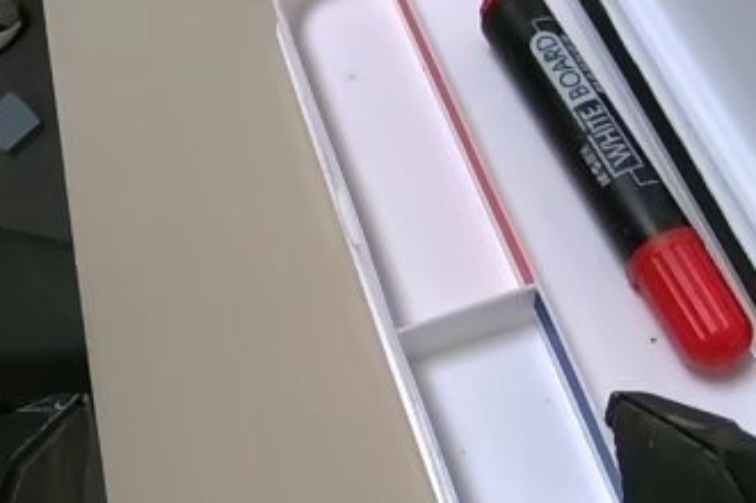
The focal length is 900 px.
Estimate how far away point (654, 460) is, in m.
0.108
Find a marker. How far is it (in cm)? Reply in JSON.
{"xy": [677, 277], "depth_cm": 20.8}
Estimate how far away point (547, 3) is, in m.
0.251
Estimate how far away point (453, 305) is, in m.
0.227
